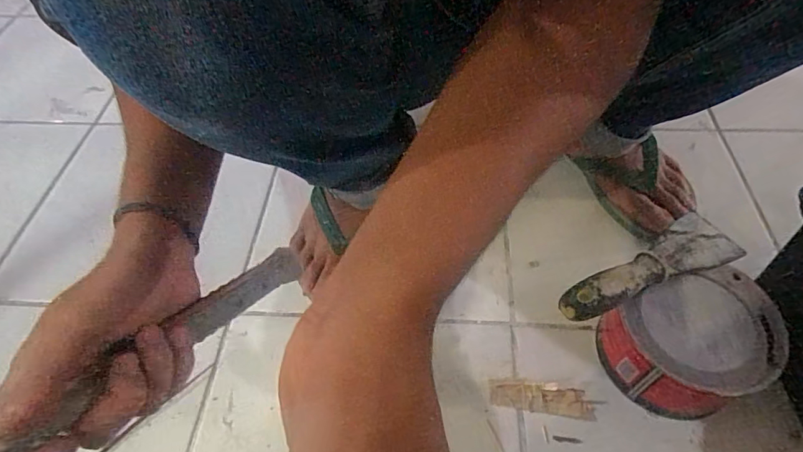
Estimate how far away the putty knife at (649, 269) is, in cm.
42.1
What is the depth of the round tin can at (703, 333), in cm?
43.0
